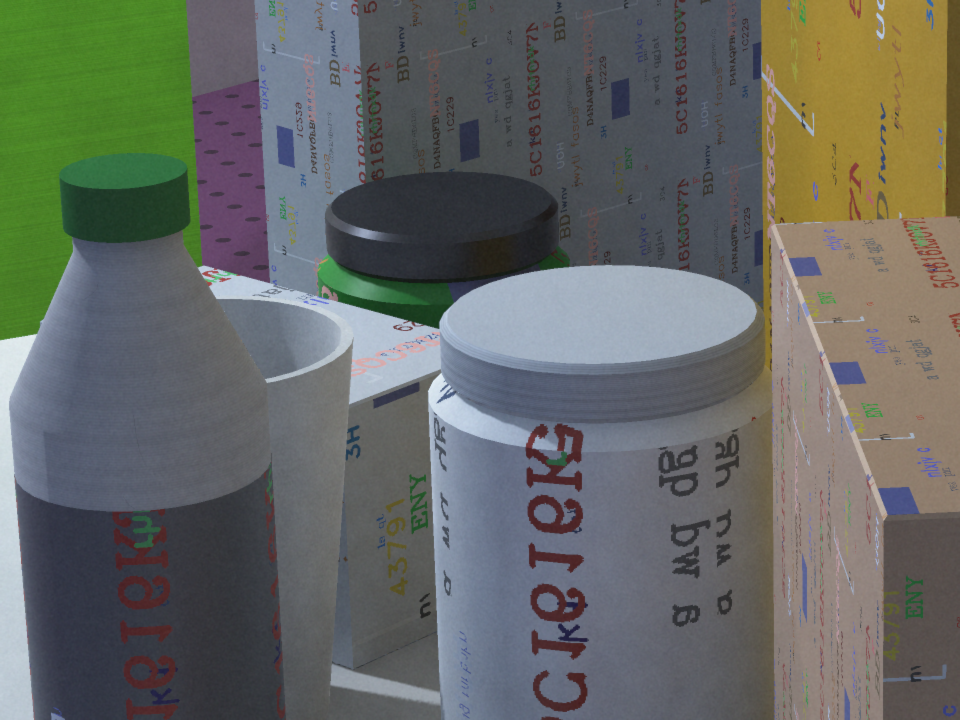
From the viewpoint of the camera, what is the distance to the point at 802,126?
980 mm

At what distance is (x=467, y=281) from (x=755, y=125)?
230 millimetres

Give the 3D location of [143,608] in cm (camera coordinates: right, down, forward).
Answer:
(-7.9, 5.8, 85.3)

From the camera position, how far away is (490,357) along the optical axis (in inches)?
33.81

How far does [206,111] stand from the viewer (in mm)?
4324

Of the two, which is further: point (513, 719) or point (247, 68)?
point (247, 68)

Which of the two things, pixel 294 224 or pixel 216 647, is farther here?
pixel 294 224

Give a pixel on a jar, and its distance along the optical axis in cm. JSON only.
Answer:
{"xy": [604, 499], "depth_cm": 85.4}

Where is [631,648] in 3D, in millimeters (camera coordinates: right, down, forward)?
(36, 69, 867)

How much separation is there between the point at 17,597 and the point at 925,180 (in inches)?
13.86

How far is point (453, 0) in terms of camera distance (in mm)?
1172

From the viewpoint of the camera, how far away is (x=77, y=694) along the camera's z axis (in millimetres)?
866

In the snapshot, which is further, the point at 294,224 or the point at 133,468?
the point at 294,224

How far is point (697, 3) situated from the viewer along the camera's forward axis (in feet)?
4.10

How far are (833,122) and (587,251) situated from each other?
11.96 inches

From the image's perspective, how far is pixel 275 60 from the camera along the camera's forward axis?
1184 millimetres

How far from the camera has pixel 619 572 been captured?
2.823 ft

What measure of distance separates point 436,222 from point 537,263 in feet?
0.11
